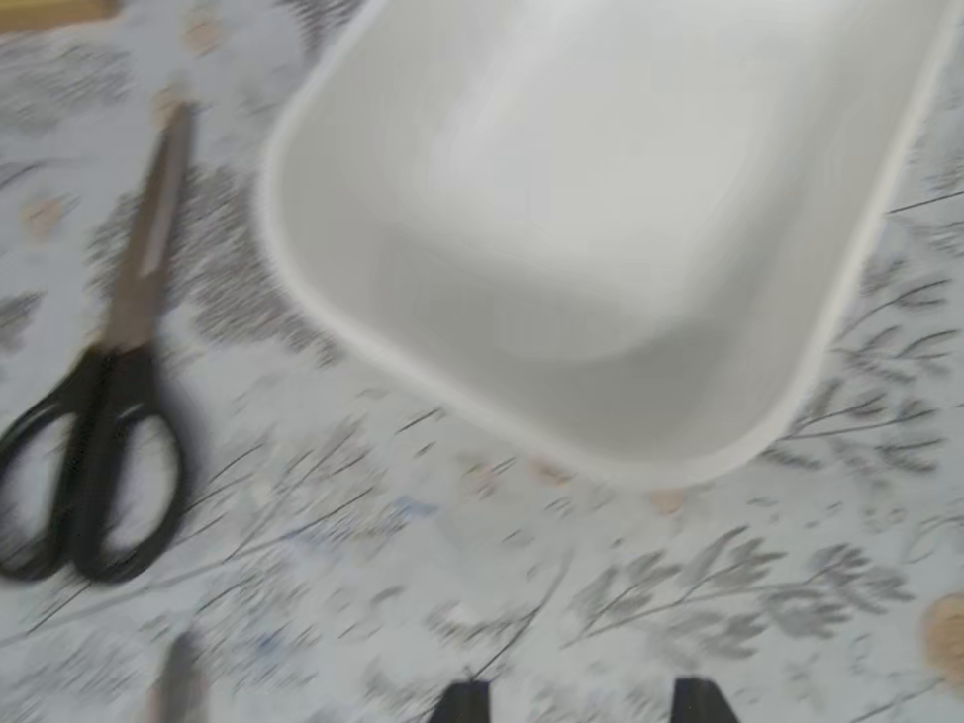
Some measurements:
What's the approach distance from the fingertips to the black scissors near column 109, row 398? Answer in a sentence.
To be level with the black scissors near column 109, row 398, the gripper must still advance 12.8 centimeters.
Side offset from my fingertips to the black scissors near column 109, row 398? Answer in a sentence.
Taken left-right from the claw, the black scissors near column 109, row 398 is located 16.0 centimeters left.
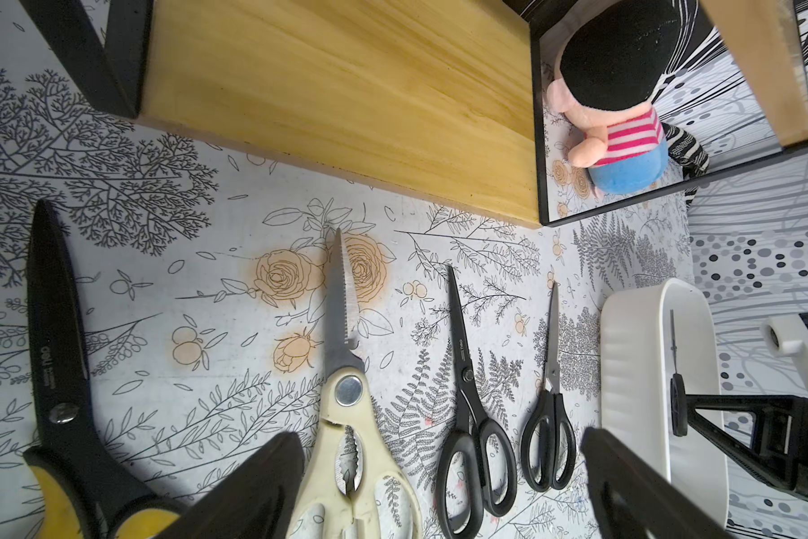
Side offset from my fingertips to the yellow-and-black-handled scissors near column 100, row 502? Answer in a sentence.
Taken left-right from the claw, the yellow-and-black-handled scissors near column 100, row 502 is located 12.4 centimeters left.
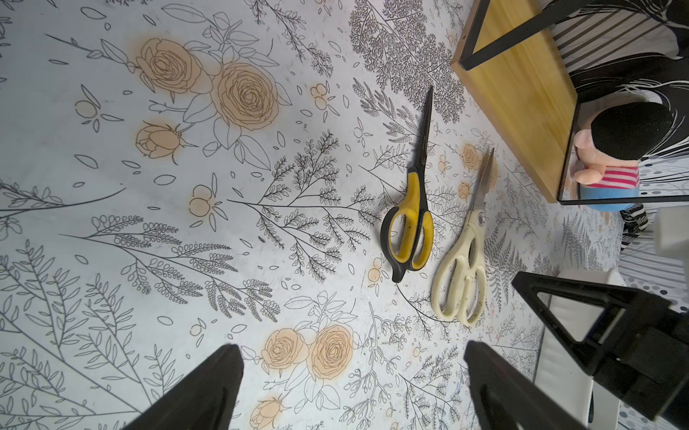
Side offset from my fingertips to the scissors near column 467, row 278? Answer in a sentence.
Taken left-right from the claw, the scissors near column 467, row 278 is located 13.0 centimeters right.
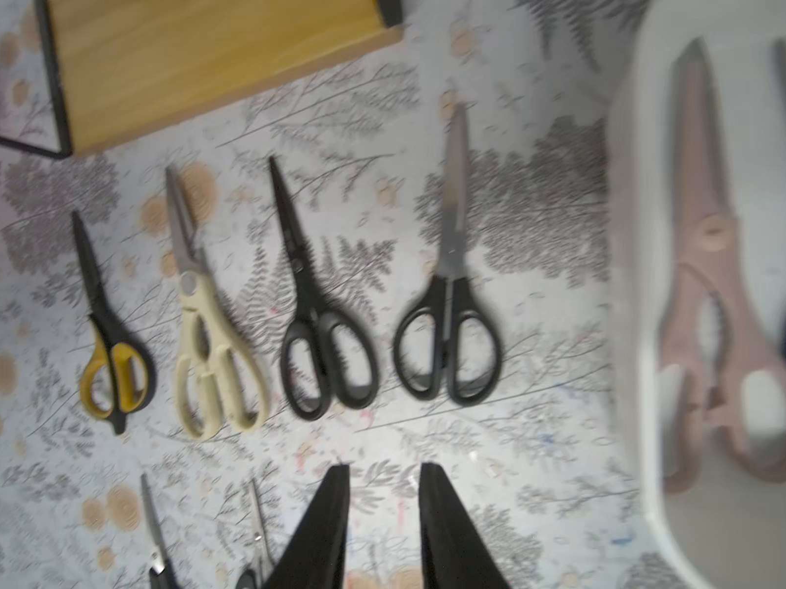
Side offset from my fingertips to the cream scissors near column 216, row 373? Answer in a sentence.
Taken left-right from the claw, the cream scissors near column 216, row 373 is located 12.7 centimeters left.
